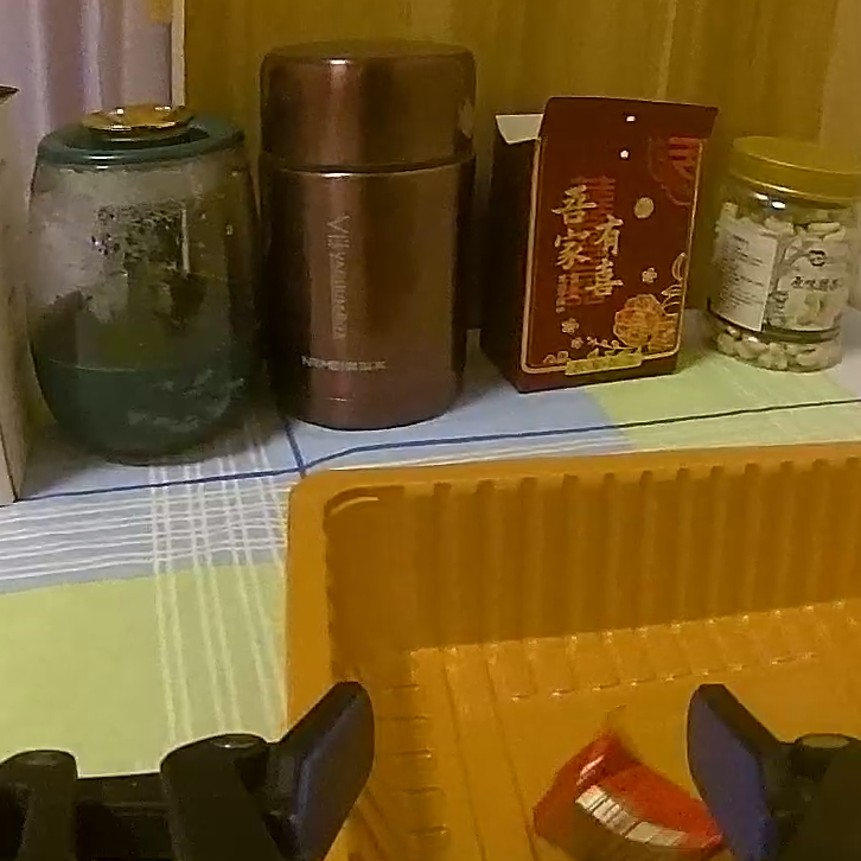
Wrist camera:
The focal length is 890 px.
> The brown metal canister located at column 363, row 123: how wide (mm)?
103
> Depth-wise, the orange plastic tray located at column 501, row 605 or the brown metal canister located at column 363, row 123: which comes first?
orange plastic tray
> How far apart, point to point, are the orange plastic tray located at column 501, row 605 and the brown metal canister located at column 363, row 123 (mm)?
232
